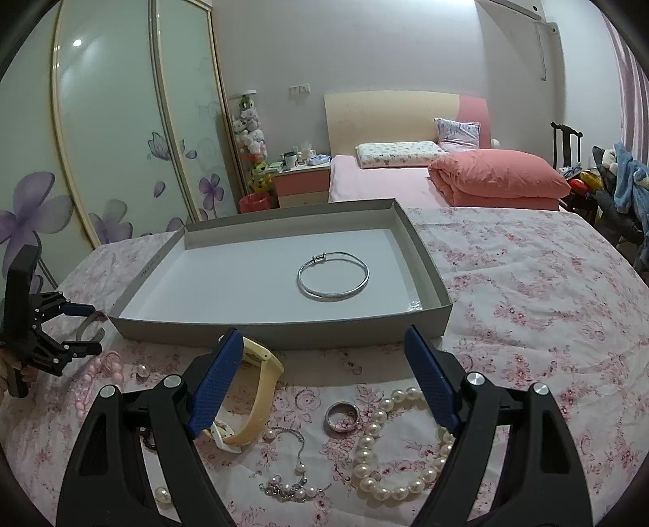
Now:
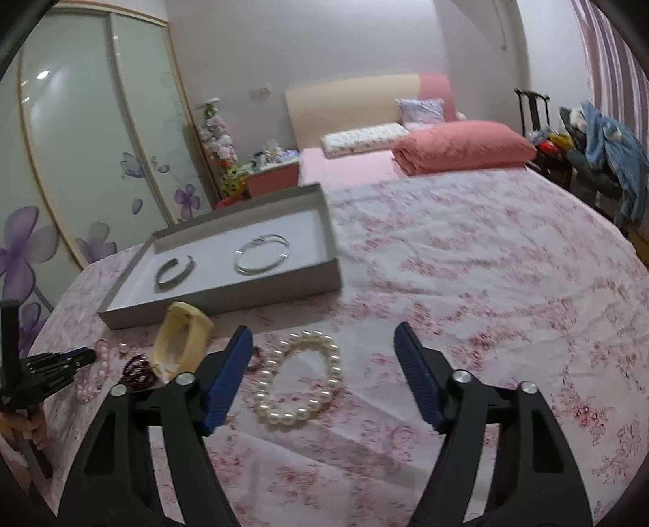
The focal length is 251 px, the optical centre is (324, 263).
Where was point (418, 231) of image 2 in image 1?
[503, 273]
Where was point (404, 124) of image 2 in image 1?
[440, 143]
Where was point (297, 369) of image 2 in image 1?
[402, 432]
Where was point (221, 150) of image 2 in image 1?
[252, 144]
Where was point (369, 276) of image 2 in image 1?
[469, 322]
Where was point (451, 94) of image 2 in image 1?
[488, 119]
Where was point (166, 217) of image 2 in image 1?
[188, 205]
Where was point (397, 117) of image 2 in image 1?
[434, 136]
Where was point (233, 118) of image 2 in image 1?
[267, 115]
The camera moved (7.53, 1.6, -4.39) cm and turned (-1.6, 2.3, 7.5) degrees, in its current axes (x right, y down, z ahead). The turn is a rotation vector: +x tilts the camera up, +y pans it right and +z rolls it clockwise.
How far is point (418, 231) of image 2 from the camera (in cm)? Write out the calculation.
Match in image 1: (503, 273)
Lens distortion: too large to triangulate
Depth: about 27.1 cm
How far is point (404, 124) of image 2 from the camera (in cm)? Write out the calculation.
Match in image 1: (440, 143)
Lens distortion: too large to triangulate
Depth: about 176.6 cm
